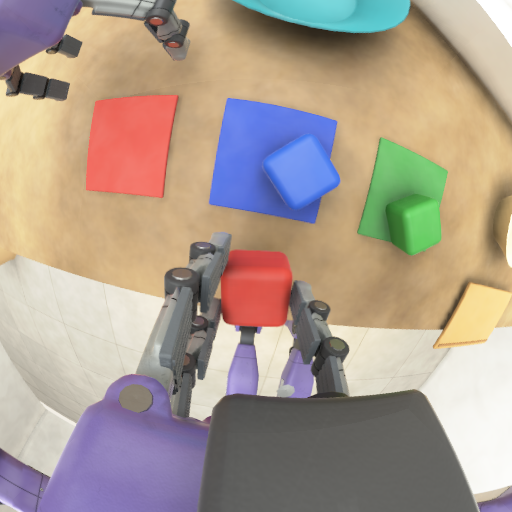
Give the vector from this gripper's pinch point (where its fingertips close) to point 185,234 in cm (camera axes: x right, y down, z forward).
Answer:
(-7.7, -5.3, 8.1)

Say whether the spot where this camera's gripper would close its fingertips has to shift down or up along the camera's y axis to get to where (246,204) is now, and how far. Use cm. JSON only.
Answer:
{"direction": "up", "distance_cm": 8.1}

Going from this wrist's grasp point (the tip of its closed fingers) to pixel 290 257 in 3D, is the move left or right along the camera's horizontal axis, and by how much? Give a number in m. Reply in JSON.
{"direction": "right", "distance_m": 0.036}

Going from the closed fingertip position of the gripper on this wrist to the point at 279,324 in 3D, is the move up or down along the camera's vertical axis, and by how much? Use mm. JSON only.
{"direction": "down", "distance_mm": 22}

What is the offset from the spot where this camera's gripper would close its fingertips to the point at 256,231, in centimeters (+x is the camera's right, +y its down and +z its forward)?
(-0.1, -5.5, 7.9)

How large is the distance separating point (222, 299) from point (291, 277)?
0.052 meters

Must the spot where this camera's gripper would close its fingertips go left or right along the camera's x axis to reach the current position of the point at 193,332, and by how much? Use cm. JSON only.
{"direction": "left", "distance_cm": 4.2}

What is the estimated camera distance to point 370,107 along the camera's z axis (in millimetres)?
177

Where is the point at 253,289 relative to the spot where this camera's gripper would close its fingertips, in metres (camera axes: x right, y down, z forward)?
(-0.003, -0.007, 0.003)

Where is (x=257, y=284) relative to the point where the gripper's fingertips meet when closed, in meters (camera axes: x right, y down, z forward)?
(-0.001, -0.011, 0.002)

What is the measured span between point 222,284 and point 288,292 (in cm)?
4.7

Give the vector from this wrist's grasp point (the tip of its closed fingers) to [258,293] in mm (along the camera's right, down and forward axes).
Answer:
(0, -4, 4)

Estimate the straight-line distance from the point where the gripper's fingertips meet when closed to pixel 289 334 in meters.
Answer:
1.305

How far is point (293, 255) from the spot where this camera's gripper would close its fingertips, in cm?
10.2

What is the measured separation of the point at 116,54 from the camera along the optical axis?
14.9 centimetres

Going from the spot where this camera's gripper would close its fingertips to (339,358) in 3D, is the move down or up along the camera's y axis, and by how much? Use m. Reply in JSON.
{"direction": "down", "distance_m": 0.019}

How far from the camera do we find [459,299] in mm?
266

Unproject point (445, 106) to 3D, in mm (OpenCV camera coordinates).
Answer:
(234, -185, 163)

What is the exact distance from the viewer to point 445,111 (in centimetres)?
16.6

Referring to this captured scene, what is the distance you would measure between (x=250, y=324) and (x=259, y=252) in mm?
57
